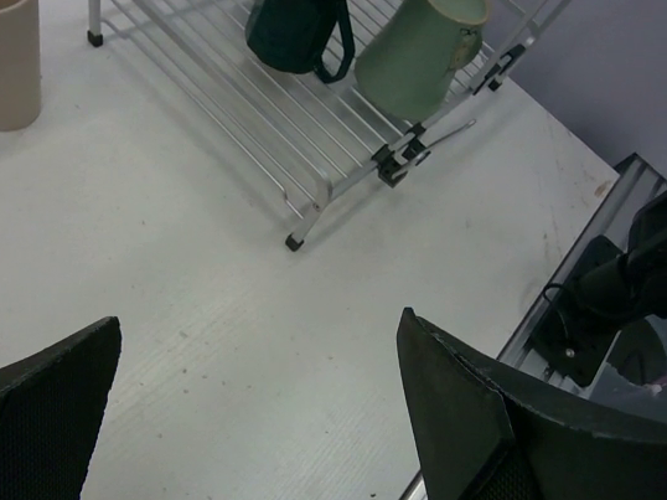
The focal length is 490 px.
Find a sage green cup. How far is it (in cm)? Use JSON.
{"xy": [404, 71], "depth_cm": 46.9}
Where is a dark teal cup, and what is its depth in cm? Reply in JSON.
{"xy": [294, 17], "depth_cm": 42.8}
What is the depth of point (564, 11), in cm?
64.0
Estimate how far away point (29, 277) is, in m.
0.37
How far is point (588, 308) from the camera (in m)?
0.49
